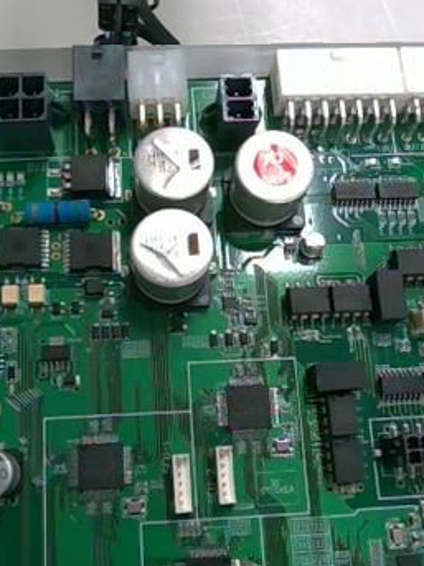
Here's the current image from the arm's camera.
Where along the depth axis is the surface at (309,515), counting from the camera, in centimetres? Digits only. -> 13.9
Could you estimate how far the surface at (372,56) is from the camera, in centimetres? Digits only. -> 16.4
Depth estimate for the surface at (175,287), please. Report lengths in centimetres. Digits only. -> 13.6
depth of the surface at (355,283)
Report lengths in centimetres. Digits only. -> 15.6
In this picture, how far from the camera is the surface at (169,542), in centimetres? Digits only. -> 13.5
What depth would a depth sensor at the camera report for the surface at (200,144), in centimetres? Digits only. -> 14.5
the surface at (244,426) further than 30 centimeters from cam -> no
